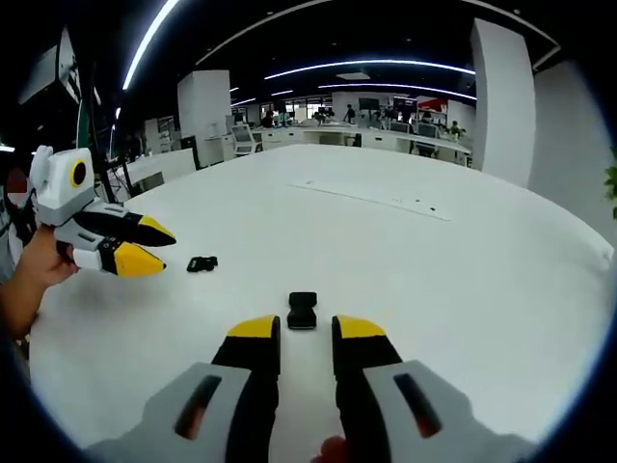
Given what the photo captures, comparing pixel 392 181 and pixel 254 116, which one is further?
pixel 254 116

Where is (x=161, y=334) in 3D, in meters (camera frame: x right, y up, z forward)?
(-0.115, -0.082, 0.112)

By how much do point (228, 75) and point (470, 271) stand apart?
570.6cm

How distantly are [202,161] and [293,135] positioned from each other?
2667 millimetres

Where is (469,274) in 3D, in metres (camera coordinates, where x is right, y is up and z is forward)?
(0.160, -0.045, 0.150)

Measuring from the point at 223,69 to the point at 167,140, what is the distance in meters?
2.46

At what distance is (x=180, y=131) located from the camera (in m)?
4.09

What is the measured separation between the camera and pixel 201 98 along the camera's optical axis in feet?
11.32

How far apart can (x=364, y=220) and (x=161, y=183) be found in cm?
210.5

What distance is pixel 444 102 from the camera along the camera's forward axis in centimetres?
377.5

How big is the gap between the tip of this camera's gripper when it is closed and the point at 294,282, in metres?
0.05

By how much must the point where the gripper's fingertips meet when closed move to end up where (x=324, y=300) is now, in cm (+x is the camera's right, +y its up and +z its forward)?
(0.1, 0.1, 2.0)

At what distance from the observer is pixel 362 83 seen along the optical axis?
14.324ft

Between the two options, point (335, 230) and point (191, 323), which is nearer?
point (191, 323)

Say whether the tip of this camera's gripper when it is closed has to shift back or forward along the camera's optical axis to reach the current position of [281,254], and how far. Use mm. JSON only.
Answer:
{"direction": "forward", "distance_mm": 73}

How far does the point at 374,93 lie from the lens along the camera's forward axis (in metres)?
4.53

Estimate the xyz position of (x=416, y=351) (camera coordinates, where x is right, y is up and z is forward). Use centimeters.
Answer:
(7.0, -7.9, 10.0)

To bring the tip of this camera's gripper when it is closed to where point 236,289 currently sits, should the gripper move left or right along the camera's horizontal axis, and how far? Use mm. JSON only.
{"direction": "left", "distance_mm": 72}

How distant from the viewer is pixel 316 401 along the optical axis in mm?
81

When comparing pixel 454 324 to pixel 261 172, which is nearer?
pixel 454 324

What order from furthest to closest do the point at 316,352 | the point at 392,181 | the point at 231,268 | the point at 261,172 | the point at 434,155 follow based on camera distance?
1. the point at 434,155
2. the point at 261,172
3. the point at 392,181
4. the point at 231,268
5. the point at 316,352

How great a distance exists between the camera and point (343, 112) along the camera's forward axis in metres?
4.77

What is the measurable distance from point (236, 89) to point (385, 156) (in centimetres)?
602.3

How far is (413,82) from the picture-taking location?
12.371 ft

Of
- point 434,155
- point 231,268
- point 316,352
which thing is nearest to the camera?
point 316,352

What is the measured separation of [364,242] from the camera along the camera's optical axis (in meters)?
0.21

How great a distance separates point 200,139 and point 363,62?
4.09 meters
